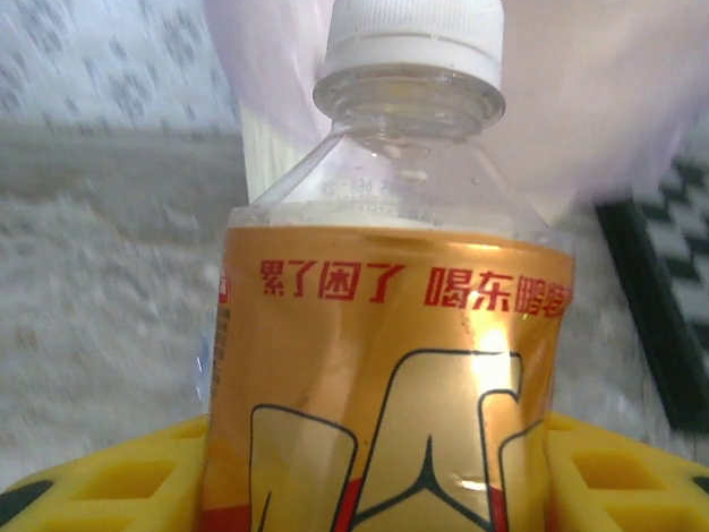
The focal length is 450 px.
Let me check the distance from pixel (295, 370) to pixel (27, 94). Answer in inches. roughly 20.8in
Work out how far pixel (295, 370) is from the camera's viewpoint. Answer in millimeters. roughly 60mm
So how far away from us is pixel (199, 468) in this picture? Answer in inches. roughly 2.6in
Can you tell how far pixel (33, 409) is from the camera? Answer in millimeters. roughly 298mm
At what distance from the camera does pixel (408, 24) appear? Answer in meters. roughly 0.080m
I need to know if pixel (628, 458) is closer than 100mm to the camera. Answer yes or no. yes
